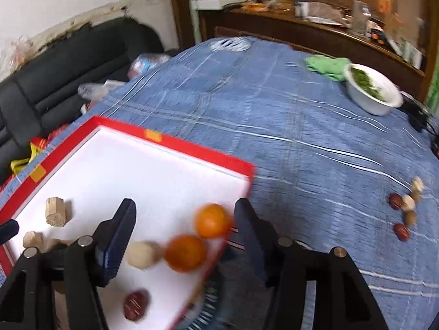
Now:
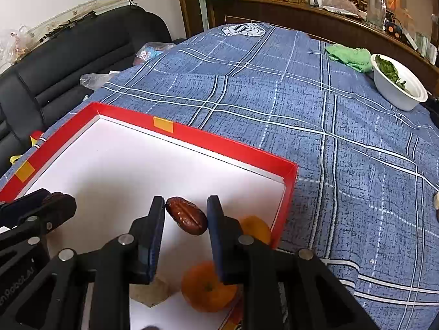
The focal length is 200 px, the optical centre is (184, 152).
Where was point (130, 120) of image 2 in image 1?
[126, 132]
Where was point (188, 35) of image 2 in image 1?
[180, 47]
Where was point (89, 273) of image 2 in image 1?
on the gripper
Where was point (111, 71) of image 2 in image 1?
[107, 81]
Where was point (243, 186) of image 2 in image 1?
[214, 183]
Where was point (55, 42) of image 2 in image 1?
[53, 51]
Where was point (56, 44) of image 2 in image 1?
[54, 54]
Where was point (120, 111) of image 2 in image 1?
[117, 123]
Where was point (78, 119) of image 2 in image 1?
[83, 129]
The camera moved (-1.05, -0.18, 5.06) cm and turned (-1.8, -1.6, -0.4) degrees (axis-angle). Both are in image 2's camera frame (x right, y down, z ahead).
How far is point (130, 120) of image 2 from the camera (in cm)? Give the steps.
Match in image 1: (126, 132)
Lens distortion: small
With the camera's turn undone = (126, 132) rotated by (1.8, 1.6, 0.4) degrees = (132, 125)
Disparity in y = 125 - 120 = 5 px, too small to triangulate
Estimated depth ≈ 22.1 cm
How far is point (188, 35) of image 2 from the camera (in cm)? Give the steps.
Match in image 1: (180, 47)
Lens distortion: too large to triangulate
Estimated depth ≈ 117.3 cm
